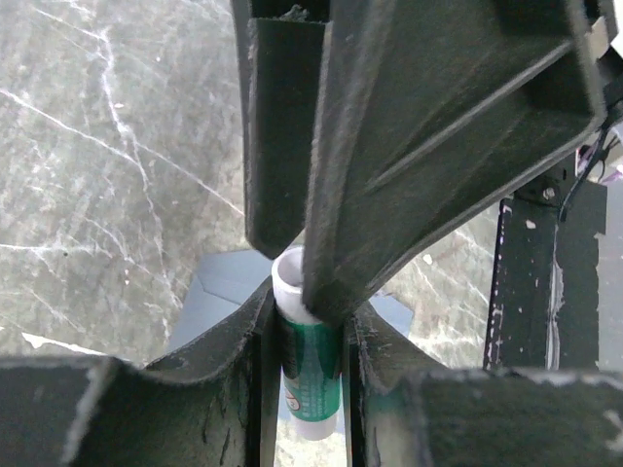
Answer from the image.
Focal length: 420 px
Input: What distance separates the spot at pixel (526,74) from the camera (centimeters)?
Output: Approximately 8.1 centimeters
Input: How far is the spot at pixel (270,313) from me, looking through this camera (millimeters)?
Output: Approximately 111 millimeters
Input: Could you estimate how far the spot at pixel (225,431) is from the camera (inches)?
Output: Approximately 2.6 inches
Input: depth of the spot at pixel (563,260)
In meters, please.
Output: Approximately 0.450 meters
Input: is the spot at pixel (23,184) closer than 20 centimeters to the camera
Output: No
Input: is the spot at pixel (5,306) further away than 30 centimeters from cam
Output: Yes
